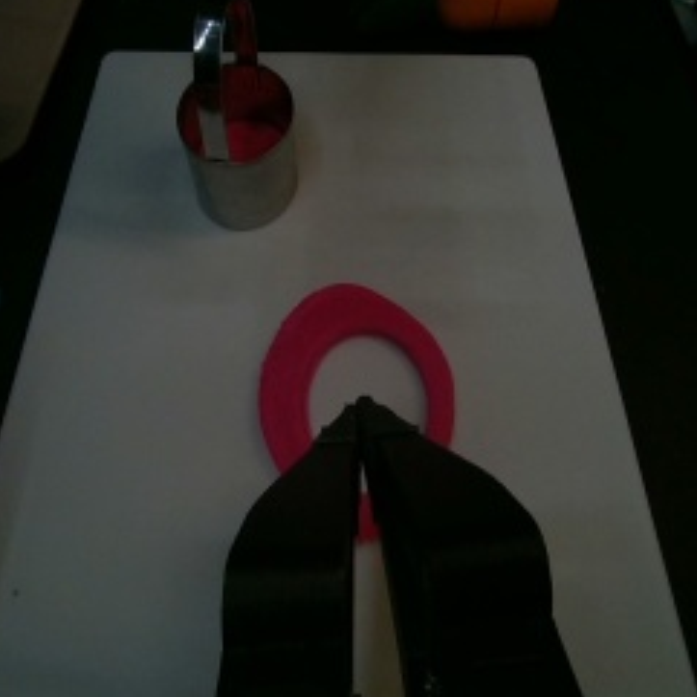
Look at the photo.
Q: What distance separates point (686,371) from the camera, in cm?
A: 22.2 centimetres
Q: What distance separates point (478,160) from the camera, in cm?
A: 27.0 centimetres
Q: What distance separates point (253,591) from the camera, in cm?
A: 7.0 centimetres
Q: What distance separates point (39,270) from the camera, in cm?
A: 23.3 centimetres
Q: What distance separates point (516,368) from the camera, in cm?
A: 21.8 centimetres
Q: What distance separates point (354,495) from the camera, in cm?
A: 9.6 centimetres
